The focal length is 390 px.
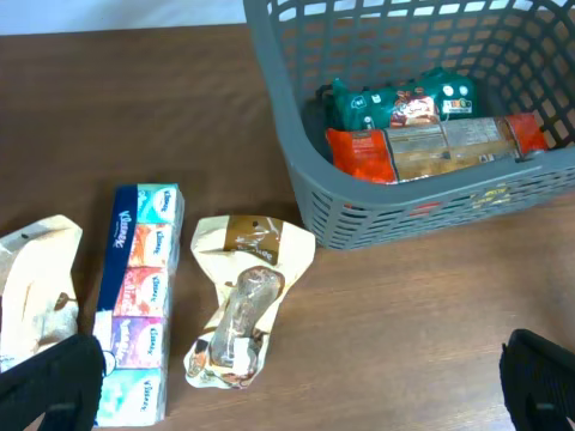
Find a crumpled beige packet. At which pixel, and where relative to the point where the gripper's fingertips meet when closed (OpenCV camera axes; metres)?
(28,287), offset (-0.286, 0.045, 0.345)

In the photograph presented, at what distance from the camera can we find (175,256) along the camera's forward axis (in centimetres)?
49.0

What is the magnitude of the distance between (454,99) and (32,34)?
661 millimetres

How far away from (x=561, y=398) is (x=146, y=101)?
633 millimetres

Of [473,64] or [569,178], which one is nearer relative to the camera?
[569,178]

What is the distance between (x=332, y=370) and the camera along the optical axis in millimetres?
464

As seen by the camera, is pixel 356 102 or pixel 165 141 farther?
pixel 165 141

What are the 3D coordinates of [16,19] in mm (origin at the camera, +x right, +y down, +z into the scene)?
(-416, -302, 625)

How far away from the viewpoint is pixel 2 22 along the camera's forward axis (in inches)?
24.68

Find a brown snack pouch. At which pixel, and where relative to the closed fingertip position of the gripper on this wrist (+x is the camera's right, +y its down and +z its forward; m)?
[243, 301], offset (-0.055, 0.065, 0.357)

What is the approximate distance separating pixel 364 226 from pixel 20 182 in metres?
0.474

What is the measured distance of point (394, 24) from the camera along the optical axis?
48.1 cm

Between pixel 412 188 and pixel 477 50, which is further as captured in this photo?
pixel 477 50

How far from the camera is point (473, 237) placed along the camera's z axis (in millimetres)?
535

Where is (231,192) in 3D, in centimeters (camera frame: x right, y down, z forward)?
(-7.7, -3.3, 55.1)

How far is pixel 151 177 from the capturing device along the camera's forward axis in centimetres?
55.6

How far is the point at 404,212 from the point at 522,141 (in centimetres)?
26.5

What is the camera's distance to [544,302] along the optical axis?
0.502 m

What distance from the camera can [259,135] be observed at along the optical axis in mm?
588
